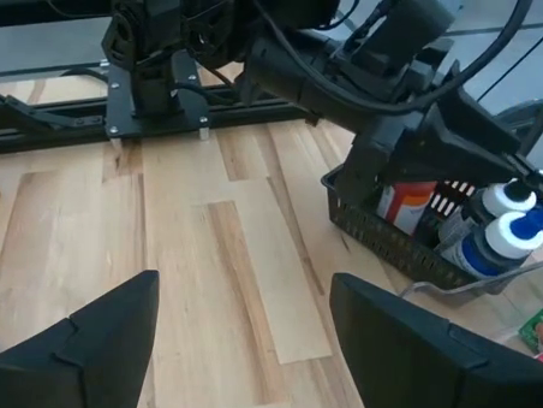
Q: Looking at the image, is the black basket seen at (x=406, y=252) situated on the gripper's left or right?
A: right
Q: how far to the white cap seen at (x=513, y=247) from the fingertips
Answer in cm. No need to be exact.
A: 24 cm
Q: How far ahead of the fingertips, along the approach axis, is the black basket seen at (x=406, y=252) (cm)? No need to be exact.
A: 19 cm
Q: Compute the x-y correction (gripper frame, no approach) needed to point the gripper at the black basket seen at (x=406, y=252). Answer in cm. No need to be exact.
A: right: 14 cm, then down: 8 cm
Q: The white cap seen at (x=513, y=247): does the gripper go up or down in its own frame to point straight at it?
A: down
